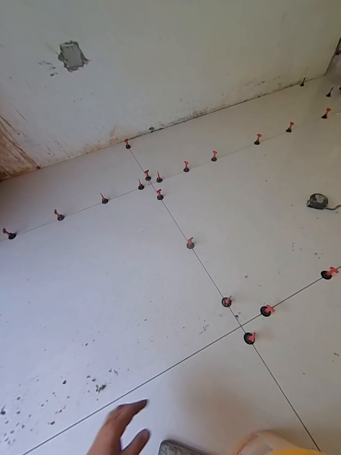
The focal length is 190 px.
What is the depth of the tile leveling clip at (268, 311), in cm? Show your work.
Opposite edges: (260, 311), (274, 311)
True size: about 4.6 cm
Size in the image = 274 - 260 = 14 px
Distance = focal length * true size / size in the image = 190 * 4.6 / 14 = 62.4 cm
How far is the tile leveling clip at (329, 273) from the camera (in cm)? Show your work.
Opposite edges: (321, 277), (337, 269)
True size: about 6.1 cm
Size in the image = sqrt((337 - 321)^2 + (277 - 269)^2) = 18 px
Distance = focal length * true size / size in the image = 190 * 6.1 / 18 = 64.4 cm
